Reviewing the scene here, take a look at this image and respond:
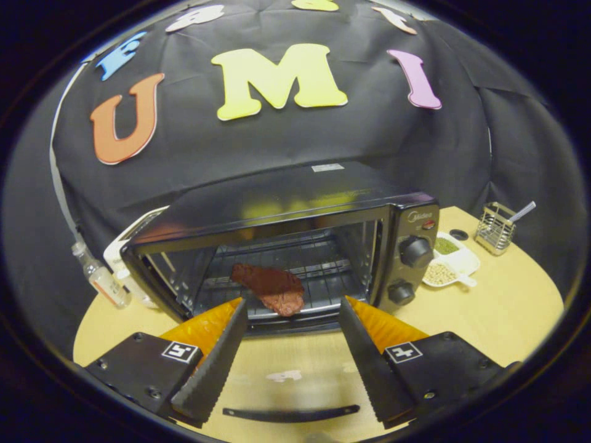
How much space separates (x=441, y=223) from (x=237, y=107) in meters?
0.654

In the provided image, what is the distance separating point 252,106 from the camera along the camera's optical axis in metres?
0.429

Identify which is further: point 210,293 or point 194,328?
point 210,293

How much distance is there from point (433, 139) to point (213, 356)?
782 mm

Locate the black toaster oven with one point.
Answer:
(291, 246)

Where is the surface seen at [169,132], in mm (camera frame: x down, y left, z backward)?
(-285, 349, -410)

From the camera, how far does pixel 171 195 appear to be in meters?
0.474

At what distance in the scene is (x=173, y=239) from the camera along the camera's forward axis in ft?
0.520

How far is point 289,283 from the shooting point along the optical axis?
9.86 inches

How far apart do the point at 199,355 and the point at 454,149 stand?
88.2cm

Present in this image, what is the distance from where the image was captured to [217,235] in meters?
0.160

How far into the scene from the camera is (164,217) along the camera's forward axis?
0.709ft

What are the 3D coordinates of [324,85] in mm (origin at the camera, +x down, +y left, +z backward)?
(-442, -81, -422)

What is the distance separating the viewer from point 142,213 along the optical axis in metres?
0.470

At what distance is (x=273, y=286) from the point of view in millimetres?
249

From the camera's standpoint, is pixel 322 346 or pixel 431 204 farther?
pixel 322 346

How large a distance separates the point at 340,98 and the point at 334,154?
0.200 meters

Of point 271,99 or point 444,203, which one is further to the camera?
point 444,203
